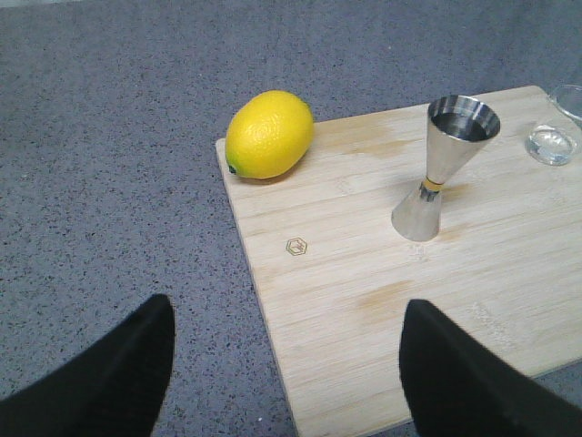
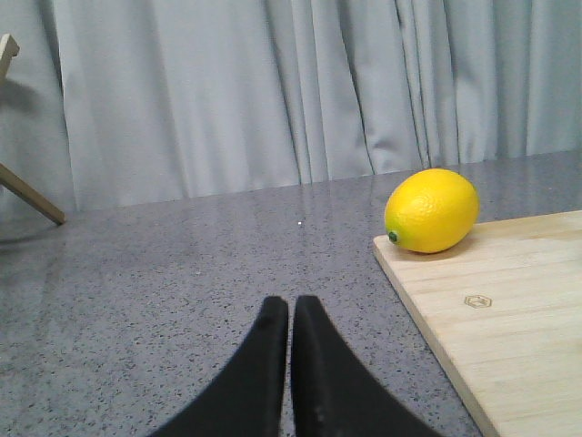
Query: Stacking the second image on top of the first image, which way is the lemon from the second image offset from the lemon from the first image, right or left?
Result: Right
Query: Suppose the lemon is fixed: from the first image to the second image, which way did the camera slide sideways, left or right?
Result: Left
